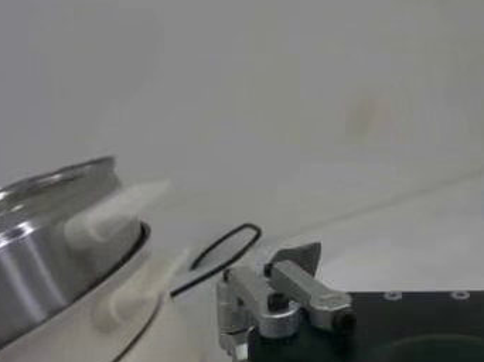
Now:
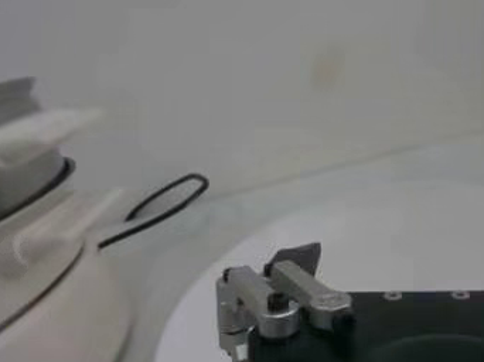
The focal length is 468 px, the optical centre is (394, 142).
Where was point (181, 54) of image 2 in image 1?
[231, 117]
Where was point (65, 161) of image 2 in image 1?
[142, 228]
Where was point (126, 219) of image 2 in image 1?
[191, 268]
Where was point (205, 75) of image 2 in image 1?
[253, 134]
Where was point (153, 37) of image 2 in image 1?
[206, 104]
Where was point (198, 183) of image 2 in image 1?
[253, 232]
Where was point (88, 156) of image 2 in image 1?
[161, 218]
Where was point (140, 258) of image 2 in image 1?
[206, 305]
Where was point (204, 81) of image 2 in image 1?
[252, 139]
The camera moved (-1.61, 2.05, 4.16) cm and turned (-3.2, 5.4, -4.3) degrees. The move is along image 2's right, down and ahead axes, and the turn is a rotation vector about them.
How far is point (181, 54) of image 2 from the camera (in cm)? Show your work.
Match in image 1: (231, 117)
Lens distortion: small
Without the rotation = (231, 117) rotated by (3.2, -5.4, 4.3) degrees = (182, 75)
Disparity in y = 75 − 54 = 21 px
Pixels from centre = 75 − 142 = -67 px
Depth = (focal length × move down − pixels from centre × move ahead) ÷ disparity = (468 × 2.05 − (-67) × 4.16) ÷ 21 = (959.4 − (-278.72)) ÷ 21 = 1238.12 ÷ 21 = 59.0 cm
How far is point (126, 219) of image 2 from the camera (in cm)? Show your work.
Match in image 1: (191, 268)
Lens distortion: small
Without the rotation = (191, 268) rotated by (3.2, -5.4, 4.3) degrees = (131, 228)
Disparity in y = 228 − 219 = 9 px, too small to triangulate
Depth ≈ 63.0 cm
